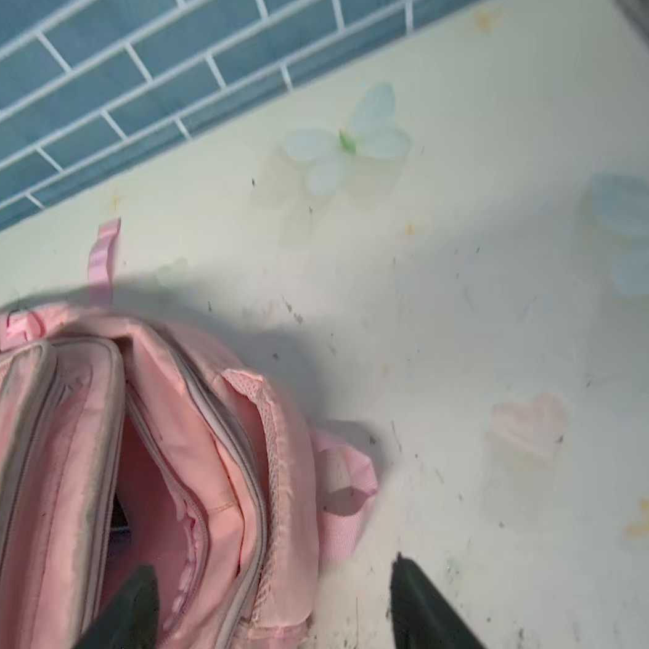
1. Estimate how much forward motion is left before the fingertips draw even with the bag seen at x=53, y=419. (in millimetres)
That'd be 138 mm.
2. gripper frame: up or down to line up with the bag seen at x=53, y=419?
The gripper should go down.
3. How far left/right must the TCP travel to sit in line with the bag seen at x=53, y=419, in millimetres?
Something like 121 mm left.
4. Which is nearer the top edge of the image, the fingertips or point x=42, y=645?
The fingertips are closer to the top edge than point x=42, y=645.
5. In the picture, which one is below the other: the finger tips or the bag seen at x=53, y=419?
The finger tips appear below the bag seen at x=53, y=419 in the picture.
